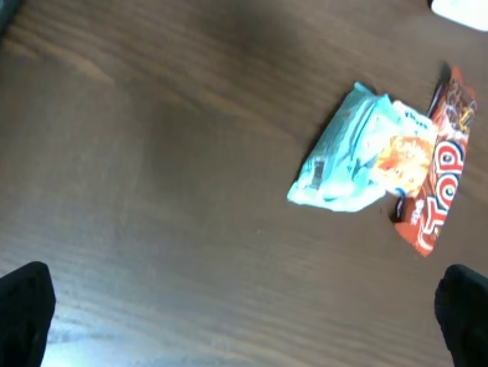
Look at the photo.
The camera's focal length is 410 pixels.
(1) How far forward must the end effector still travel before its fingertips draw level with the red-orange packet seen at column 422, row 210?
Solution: The gripper's remaining advance to be level with the red-orange packet is 22 cm.
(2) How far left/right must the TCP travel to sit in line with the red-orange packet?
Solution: The lateral offset of the red-orange packet from the gripper fingertips is 16 cm right.
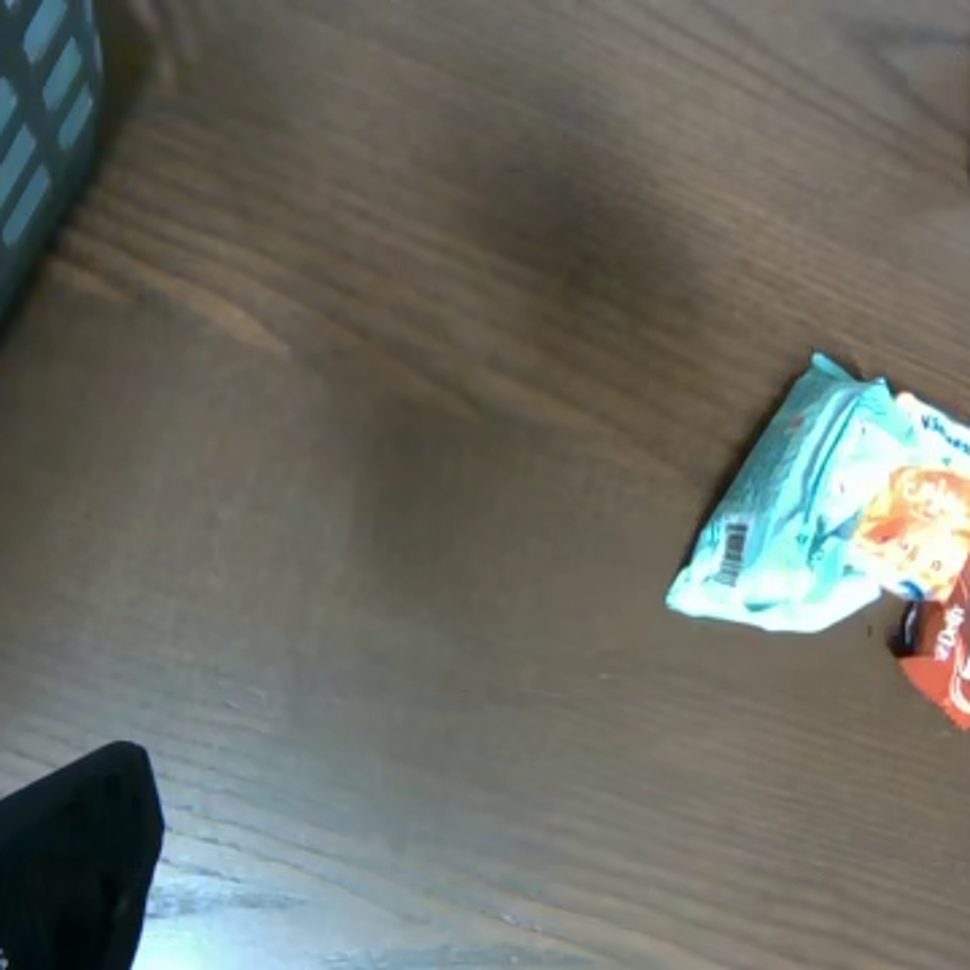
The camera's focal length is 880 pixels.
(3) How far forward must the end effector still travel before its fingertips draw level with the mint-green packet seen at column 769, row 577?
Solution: The gripper's remaining advance to be level with the mint-green packet seen at column 769, row 577 is 20 cm.
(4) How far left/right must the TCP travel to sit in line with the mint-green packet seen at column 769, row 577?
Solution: The lateral offset of the mint-green packet seen at column 769, row 577 from the gripper fingertips is 7 cm right.
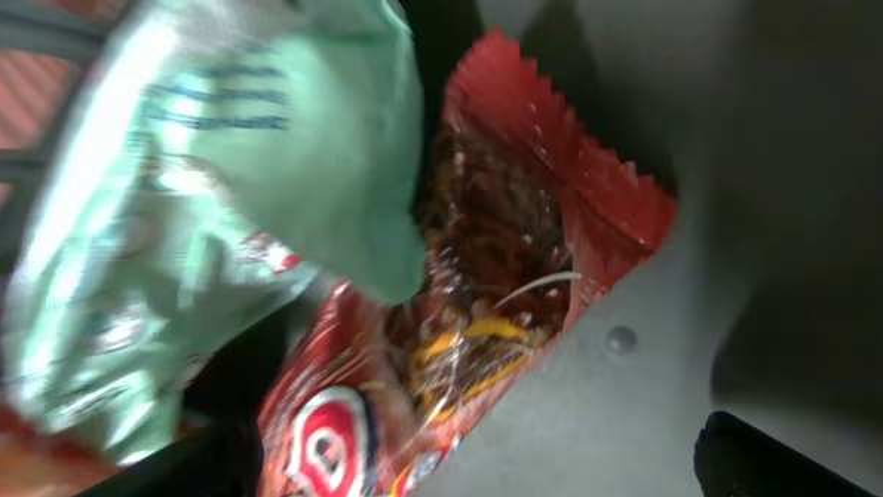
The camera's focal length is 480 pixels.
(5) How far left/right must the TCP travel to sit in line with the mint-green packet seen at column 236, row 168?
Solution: The lateral offset of the mint-green packet seen at column 236, row 168 from the gripper fingertips is 3 cm left.
